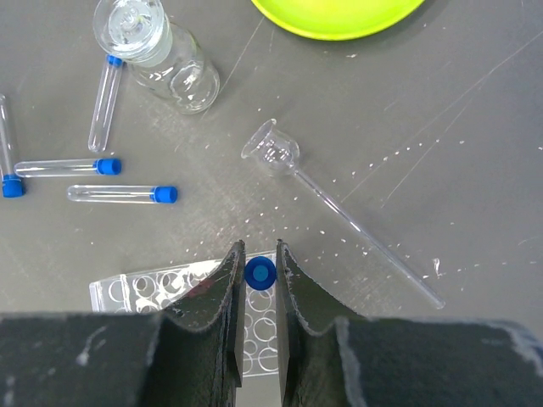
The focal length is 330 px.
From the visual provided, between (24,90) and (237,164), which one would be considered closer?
(237,164)

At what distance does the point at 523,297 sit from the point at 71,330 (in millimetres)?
270

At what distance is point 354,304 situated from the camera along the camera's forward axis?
0.234m

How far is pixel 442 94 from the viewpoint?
0.758 ft

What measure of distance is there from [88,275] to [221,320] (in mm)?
234

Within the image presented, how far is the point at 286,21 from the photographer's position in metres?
0.230

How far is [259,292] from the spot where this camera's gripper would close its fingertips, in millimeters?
103

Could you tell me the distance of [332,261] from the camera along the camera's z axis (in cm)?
23.7

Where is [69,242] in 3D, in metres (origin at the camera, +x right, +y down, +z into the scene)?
(-0.162, 0.029, 0.264)

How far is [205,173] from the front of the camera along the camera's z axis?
9.90 inches

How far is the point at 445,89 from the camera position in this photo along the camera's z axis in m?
0.231

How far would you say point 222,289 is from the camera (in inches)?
3.64

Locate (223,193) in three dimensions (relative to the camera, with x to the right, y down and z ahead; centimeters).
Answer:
(-3.6, -0.9, 24.9)

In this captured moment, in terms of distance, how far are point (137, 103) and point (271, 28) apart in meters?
0.119

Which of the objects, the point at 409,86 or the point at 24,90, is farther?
the point at 24,90

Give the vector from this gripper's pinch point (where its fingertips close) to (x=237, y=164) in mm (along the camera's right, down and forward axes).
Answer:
(-22, -51, 100)

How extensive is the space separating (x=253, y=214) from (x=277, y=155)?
47 mm

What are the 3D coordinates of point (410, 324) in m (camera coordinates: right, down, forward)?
(0.014, 0.012, 0.034)

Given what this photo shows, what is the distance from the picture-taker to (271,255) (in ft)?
0.793

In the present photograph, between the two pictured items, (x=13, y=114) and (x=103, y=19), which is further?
(x=13, y=114)

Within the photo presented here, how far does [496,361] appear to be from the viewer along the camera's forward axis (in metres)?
0.031

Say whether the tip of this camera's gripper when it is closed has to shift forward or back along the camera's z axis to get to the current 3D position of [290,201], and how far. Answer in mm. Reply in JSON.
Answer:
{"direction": "forward", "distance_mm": 93}

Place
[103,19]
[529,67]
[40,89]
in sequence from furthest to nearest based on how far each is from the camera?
[40,89] → [529,67] → [103,19]

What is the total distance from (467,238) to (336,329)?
22.5 cm

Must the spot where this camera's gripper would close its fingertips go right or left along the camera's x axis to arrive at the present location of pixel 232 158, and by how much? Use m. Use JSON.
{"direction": "left", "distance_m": 0.025}

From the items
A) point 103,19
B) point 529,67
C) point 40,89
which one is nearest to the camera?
point 103,19

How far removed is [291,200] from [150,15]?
0.464ft
